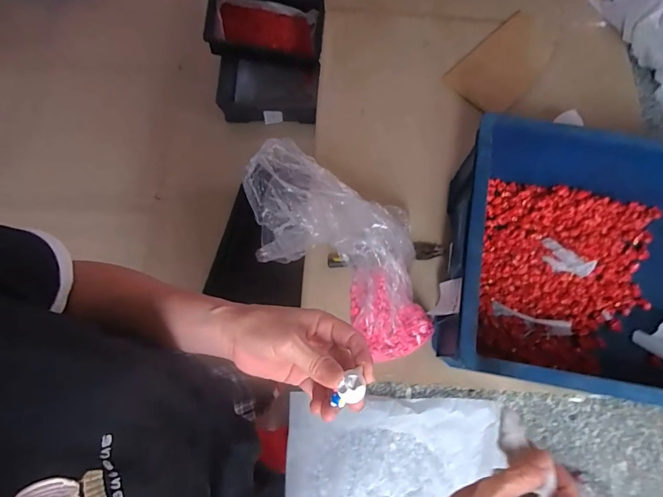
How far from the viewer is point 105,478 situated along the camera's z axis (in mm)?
222

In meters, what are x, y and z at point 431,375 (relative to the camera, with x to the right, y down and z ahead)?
(0.160, 0.202, 0.600)

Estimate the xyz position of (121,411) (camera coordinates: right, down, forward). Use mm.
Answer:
(-135, 105, 249)

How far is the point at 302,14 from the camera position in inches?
62.73

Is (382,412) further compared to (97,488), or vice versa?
(382,412)

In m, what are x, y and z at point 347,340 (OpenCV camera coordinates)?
(0.014, 0.078, 0.320)

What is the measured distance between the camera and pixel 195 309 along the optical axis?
342mm

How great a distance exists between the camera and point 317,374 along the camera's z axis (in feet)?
0.971

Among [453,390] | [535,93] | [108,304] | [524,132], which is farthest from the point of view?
[535,93]

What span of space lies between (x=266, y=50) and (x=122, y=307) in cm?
140.4

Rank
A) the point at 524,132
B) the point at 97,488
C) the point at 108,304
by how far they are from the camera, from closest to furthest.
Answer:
the point at 97,488
the point at 108,304
the point at 524,132

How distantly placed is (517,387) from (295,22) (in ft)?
5.328

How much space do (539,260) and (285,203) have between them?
0.425 metres

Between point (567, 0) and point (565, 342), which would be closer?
point (565, 342)

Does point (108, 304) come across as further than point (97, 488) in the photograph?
Yes

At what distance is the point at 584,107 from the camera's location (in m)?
0.715

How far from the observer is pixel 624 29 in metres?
0.758

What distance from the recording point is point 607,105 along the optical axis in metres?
0.705

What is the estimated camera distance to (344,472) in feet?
1.839

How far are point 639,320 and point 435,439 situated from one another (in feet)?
1.282

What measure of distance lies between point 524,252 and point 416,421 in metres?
0.325

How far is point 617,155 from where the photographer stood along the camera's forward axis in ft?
1.829

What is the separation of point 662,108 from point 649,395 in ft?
1.997
